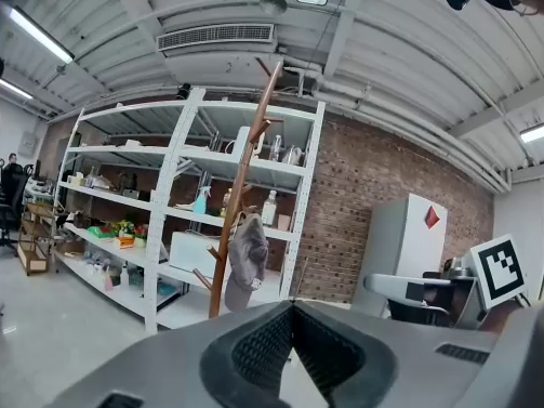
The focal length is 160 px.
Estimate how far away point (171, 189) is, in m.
1.586
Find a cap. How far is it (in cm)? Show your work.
Position in the image: (247, 263)
Opposite edges: (228, 257), (266, 261)
Size in the image = sqrt((266 - 228)^2 + (261 - 257)^2) = 38 px
Actual size ≈ 10.7 cm
Distance = focal length * actual size / size in the image = 160 * 10.7 / 38 = 45.1 cm
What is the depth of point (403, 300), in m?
0.147
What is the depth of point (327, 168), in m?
1.670
